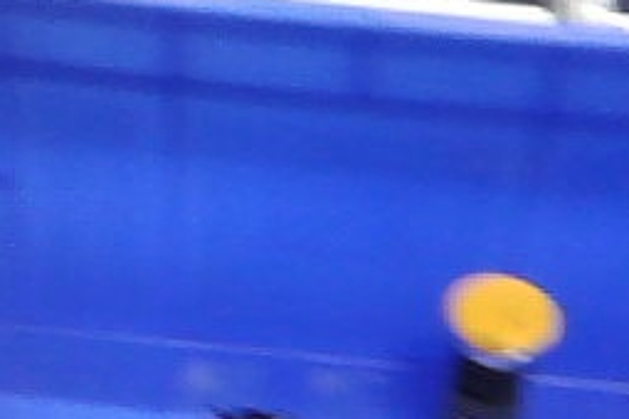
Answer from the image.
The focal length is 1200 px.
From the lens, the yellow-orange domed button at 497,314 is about 420 millimeters away.
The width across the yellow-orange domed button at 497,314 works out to 41 millimeters.
